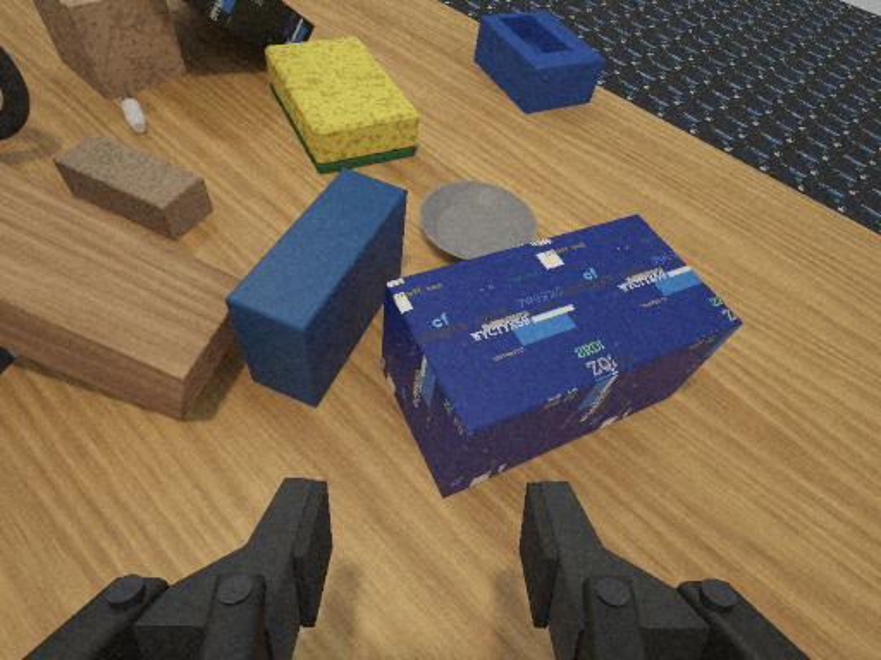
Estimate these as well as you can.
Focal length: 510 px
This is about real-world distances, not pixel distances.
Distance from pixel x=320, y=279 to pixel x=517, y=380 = 7.4cm
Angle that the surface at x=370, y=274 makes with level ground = 90°
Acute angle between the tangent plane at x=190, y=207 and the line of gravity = 0°
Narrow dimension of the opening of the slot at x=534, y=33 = 2.8cm
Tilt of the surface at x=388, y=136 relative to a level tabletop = 90°
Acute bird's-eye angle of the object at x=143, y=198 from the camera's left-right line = 25°
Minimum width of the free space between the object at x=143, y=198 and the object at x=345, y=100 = 6.0cm
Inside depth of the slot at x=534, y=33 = 1.5cm
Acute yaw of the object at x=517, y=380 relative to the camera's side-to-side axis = 26°
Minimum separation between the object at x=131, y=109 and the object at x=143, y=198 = 2.9cm
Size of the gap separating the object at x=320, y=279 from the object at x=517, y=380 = 1.4cm
